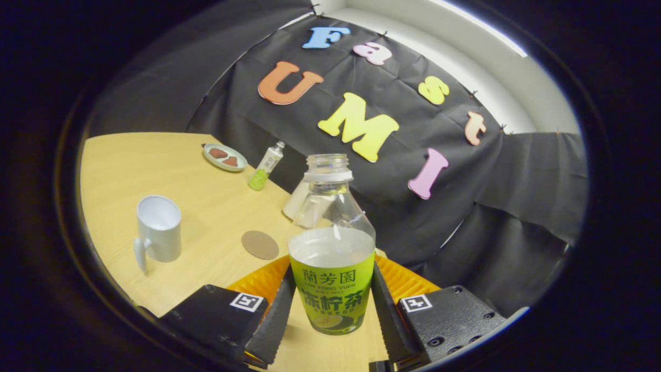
Input: From the wooden table at column 213, row 206, how far is the thin bottle at column 265, row 167? Round it. Tell me briefly.
Output: About 26 cm apart.
Input: Say which is more distant from the camera: the wooden table at column 213, row 206 or the spot at pixel column 465, row 181. Answer in a sentence.
Output: The spot at pixel column 465, row 181 is the farther one.
Input: Estimate the camera's range to the round brown coaster at column 260, row 244. Round it. Tell me briefly.
Output: Depth: 39 cm.
Input: the depth at the thin bottle at column 265, row 167? Round it. Tell me briefly.
Output: Depth: 59 cm.
